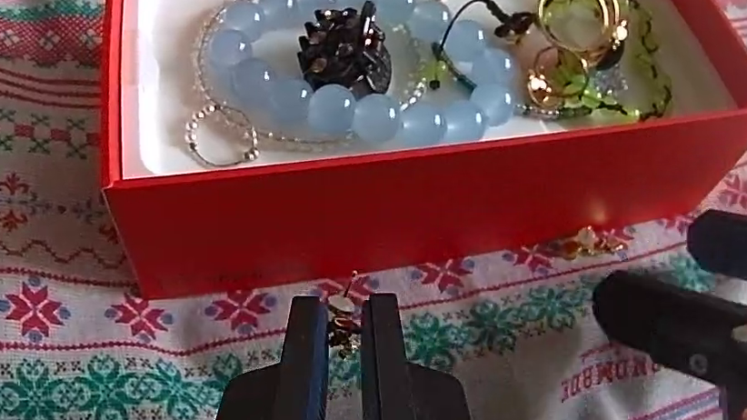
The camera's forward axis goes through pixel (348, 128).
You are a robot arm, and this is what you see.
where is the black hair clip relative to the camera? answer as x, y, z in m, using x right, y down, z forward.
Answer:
(-0.002, -0.018, 0.168)
